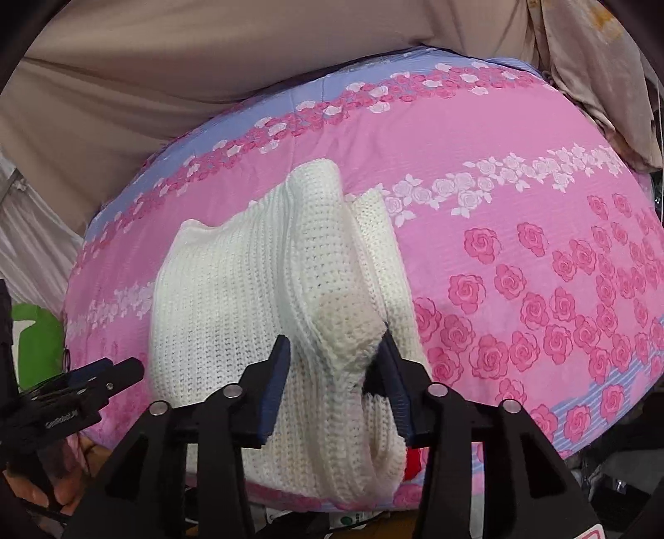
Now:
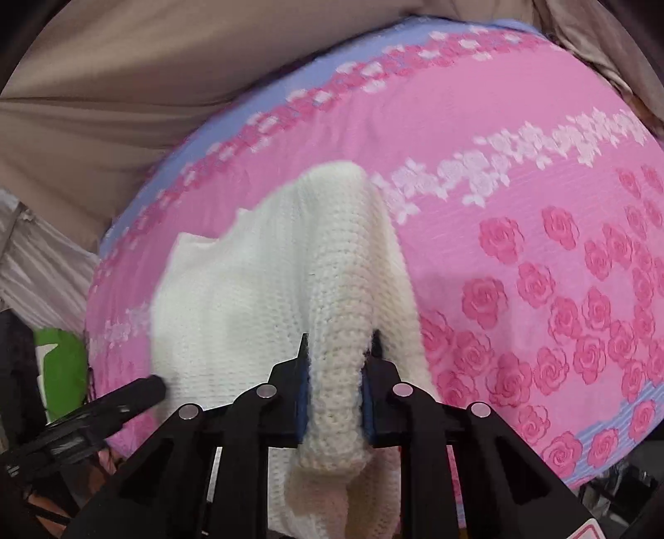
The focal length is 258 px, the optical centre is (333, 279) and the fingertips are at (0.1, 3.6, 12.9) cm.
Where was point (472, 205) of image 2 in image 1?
[459, 215]
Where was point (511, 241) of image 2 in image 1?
[490, 246]
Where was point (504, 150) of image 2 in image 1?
[490, 174]
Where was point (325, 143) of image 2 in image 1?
[332, 152]
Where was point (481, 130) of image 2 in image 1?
[472, 155]
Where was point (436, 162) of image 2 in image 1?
[431, 179]
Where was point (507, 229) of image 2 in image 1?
[487, 236]
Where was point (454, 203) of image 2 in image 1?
[444, 213]
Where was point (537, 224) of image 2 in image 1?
[512, 235]
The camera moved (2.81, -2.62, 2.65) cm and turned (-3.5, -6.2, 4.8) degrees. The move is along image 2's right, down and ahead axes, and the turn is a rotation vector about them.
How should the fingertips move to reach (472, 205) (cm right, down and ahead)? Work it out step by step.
Same point in image 1: (459, 215)
Lens distortion: large, but it mostly cancels out here
Without the rotation = (459, 215) rotated by (3.5, 6.2, -4.8) degrees = (491, 181)
Parallax in y = 181 - 205 = -24 px
Pixels from centre = 181 - 279 = -98 px
Depth = (focal length * move down - pixels from centre * move ahead) / parallax = (258 * (-2.62) - (-98) * 2.65) / (-24) = (-675.96 - (-259.7)) / (-24) = -416.26 / (-24) = 17.3 cm
Right of the camera ≈ 10.8 cm
Down from the camera ≈ -5.7 cm
From the fingertips = (right, down, depth) - fingertips = (10.8, -5.7, 17.3) - (0.1, 3.6, 12.9) = (10.7, -9.3, 4.4) cm
Is that point where the fingertips would close? no
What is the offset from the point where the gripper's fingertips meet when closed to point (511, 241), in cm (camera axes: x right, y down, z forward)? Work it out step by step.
Same point in image 1: (490, 246)
Lens distortion: large, but it mostly cancels out here
Without the rotation = (490, 246) rotated by (3.5, 6.2, -4.8) degrees = (529, 211)
Parallax in y = 211 - 241 = -30 px
Pixels from centre = 211 - 279 = -68 px
Depth = (focal length * move down - pixels from centre * move ahead) / parallax = (258 * (-2.62) - (-68) * 2.65) / (-30) = (-675.96 - (-180.2)) / (-30) = -495.76 / (-30) = 16.5 cm
Right of the camera ≈ 13.8 cm
Down from the camera ≈ -3.0 cm
From the fingertips = (right, down, depth) - fingertips = (13.8, -3.0, 16.5) - (0.1, 3.6, 12.9) = (13.7, -6.6, 3.6) cm
Is that point where the fingertips would close? no
